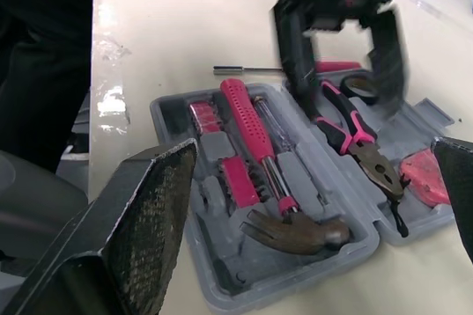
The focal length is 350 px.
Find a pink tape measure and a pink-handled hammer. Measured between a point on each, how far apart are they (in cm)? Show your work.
Pink tape measure: at (426, 177), depth ≈ 27.9 cm
Pink-handled hammer: at (265, 160), depth ≈ 26.8 cm
Offset in the image plane ≈ 13.0 cm
Depth offset = 27.9 - 26.8 = 1.1 cm
Distance = sqrt(offset in the image plane^2 + depth offset^2) = sqrt(13.0^2 + 1.1^2) = 13.0 cm
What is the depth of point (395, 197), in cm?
26.1
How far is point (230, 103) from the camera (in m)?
0.313
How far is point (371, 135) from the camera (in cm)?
30.7
